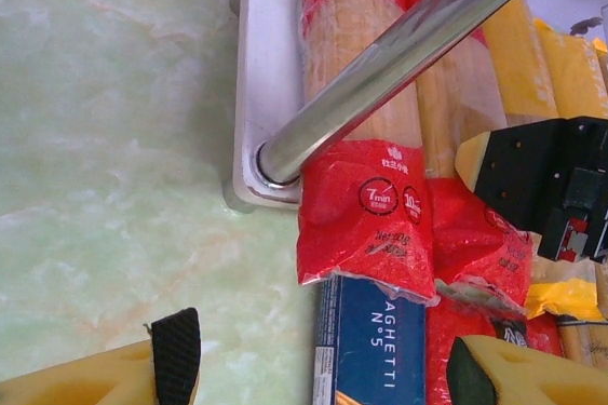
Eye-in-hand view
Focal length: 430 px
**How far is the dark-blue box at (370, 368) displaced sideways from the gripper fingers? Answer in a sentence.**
Compared with the fingertips, the dark-blue box sits off to the side by 0.027 meters to the right.

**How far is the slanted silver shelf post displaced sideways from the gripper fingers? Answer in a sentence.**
Compared with the fingertips, the slanted silver shelf post sits off to the side by 0.024 meters to the right.

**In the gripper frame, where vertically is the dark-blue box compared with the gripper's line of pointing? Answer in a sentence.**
Relative to where the jaws point in the wrist view, the dark-blue box is 0.148 meters down.

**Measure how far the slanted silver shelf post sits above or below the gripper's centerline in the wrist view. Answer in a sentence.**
In the wrist camera image, the vertical offset of the slanted silver shelf post from the gripper's pointing line is 0.049 meters up.

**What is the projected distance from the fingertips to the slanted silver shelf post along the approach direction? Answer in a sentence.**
The axial distance from the jaws to the slanted silver shelf post is 0.068 meters.

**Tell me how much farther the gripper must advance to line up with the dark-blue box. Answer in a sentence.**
Projected onto the approach axis, the distance from the fingertips to the dark-blue box comes to 0.108 meters.

